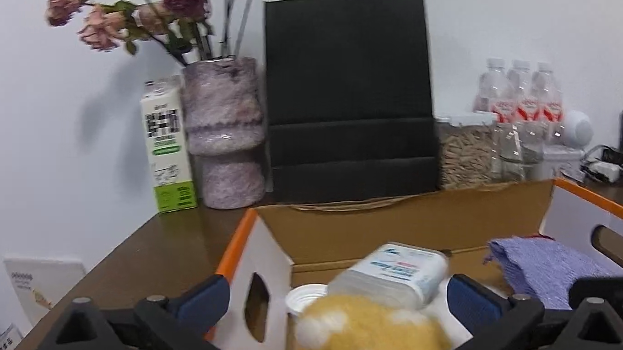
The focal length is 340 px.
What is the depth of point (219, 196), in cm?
53.3
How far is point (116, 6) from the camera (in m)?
0.39
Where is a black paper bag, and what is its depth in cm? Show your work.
Location: (349, 88)
Opposite edges: (265, 103), (431, 93)
Apparent span = √((431 − 265)² + (103 − 93)²) = 166 px
Physical span ≈ 25.1 cm
Distance = focal length × physical span / apparent span = 340 × 25.1 / 166 = 51.4 cm
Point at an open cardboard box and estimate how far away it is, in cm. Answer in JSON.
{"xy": [401, 223], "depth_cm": 32.7}
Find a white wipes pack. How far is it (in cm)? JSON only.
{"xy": [394, 273], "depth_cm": 23.4}
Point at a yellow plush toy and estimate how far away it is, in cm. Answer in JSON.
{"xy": [369, 331], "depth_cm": 16.2}
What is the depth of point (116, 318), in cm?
8.0
